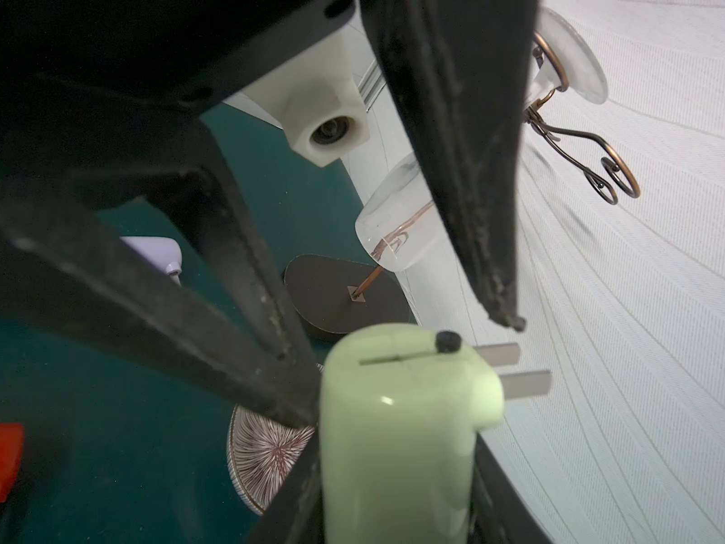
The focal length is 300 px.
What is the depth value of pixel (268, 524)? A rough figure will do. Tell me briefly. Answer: Its depth is about 7 centimeters.
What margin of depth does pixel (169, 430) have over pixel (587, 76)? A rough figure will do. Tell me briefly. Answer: Roughly 9 centimeters farther from the camera.
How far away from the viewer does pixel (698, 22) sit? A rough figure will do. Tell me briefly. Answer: Maybe 29 centimeters.
